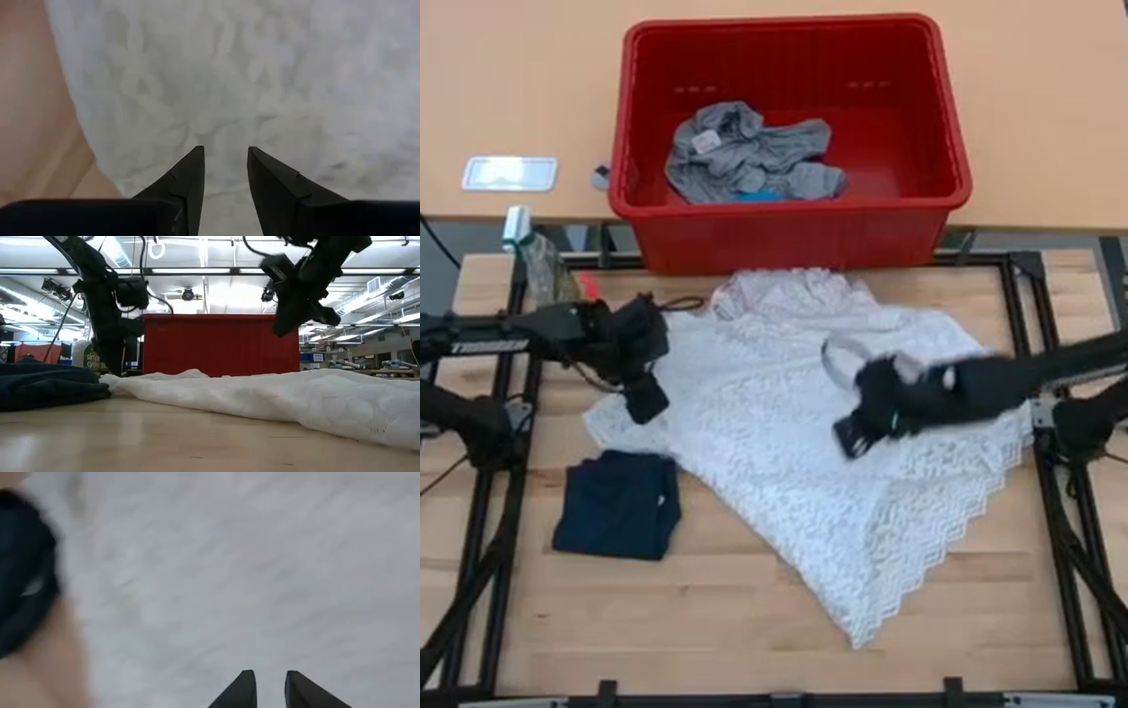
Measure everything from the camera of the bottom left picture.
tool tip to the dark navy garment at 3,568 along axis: 233 mm
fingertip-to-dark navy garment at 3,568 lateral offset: 281 mm left
